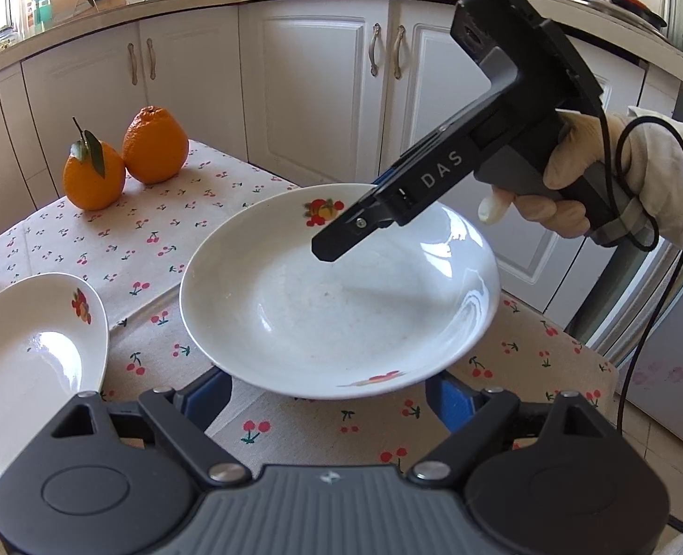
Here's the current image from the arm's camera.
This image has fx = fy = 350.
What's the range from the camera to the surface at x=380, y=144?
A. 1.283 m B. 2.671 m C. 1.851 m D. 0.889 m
D. 0.889 m

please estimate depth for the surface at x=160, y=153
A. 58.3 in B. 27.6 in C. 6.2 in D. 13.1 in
D. 13.1 in

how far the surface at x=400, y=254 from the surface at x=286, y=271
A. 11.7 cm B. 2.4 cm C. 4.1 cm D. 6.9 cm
D. 6.9 cm

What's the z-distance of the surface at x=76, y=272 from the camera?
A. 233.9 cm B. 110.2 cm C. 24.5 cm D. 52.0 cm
C. 24.5 cm

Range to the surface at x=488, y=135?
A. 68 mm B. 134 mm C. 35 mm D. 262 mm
B. 134 mm

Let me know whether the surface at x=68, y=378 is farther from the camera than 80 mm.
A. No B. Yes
B. Yes

